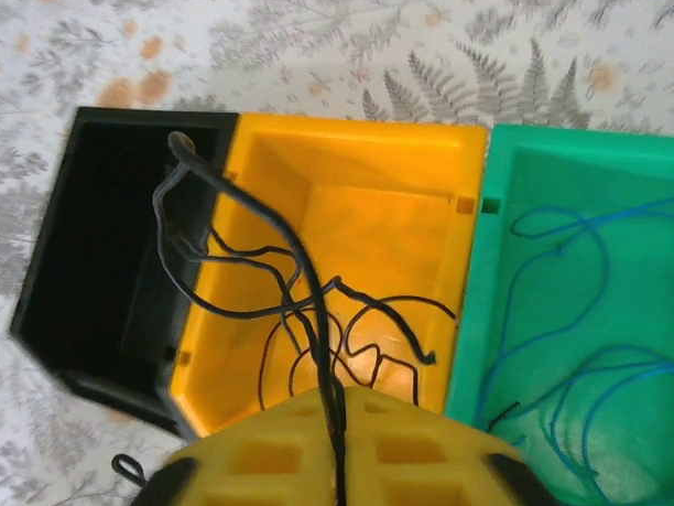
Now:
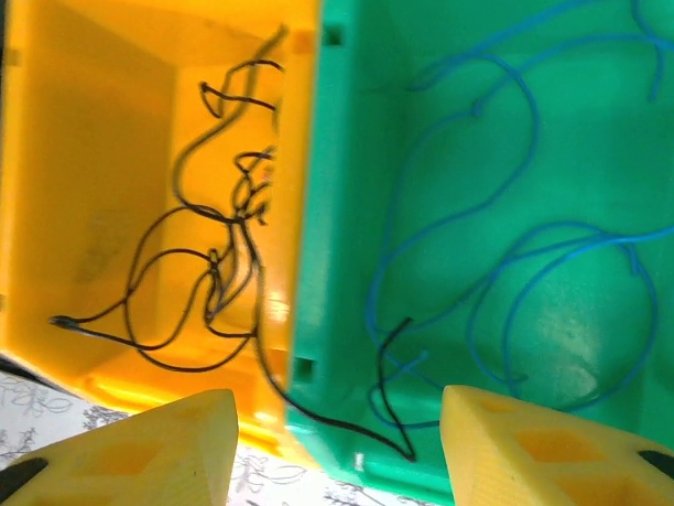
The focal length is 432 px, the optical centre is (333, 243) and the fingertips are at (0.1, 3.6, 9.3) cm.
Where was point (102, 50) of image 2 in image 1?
[277, 172]
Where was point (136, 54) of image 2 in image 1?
[292, 174]
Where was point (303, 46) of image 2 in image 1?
[465, 208]
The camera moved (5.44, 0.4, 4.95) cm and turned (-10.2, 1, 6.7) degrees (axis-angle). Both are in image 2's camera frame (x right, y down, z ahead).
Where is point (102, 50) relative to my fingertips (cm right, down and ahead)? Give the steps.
In image 1: (277, 172)
Lens distortion: small
Corrected for the turn = (277, 172) rotated by (10.2, -1, -6.7) degrees = (254, 98)
Parallax in x = 254 - 102 = 152 px
Pixels from centre = 254 - 333 = -79 px
Depth = (focal length · move right - pixels from centre · move ahead) / parallax = (432 · 5.44 - (-79) · 4.95) / 152 = (2350.08 - (-391.05)) / 152 = 2741.13 / 152 = 18.0 cm
Right of the camera ≈ -9.8 cm
Down from the camera ≈ -8.2 cm
Offset = (right, down, depth) - fingertips = (-9.8, -8.2, 18.0) - (0.1, 3.6, 9.3) = (-9.9, -11.8, 8.7) cm
Between the fingers? no
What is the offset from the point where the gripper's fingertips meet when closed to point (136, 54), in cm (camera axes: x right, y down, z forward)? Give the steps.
In image 1: (292, 174)
Lens distortion: small
Corrected for the turn = (292, 174) rotated by (10.2, -1, -6.7) degrees = (270, 98)
Parallax in x = 270 - 136 = 134 px
Pixels from centre = 270 - 333 = -63 px
Depth = (focal length · move right - pixels from centre · move ahead) / parallax = (432 · 5.44 - (-63) · 4.95) / 134 = (2350.08 - (-311.85)) / 134 = 2661.93 / 134 = 19.9 cm
Right of the camera ≈ -9.2 cm
Down from the camera ≈ -8.8 cm
Offset = (right, down, depth) - fingertips = (-9.2, -8.8, 19.9) - (0.1, 3.6, 9.3) = (-9.3, -12.4, 10.6) cm
Between the fingers? no
